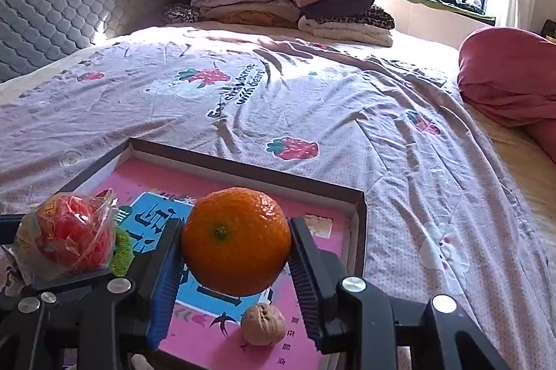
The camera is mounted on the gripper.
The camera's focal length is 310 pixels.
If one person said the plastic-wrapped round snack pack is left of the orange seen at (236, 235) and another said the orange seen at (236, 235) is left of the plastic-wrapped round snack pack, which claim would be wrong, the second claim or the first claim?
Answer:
the second claim
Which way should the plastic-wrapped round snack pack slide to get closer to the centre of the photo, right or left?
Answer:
right
